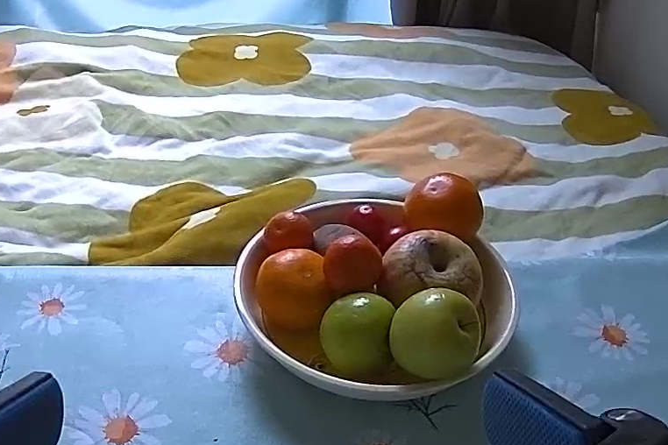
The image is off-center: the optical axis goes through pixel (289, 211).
How many cm is the wrinkled brownish apple from the camera along each axis? The axes are x forward, y right, z down; give signed x, y, z. -> (42.3, 10.8, 2.6)
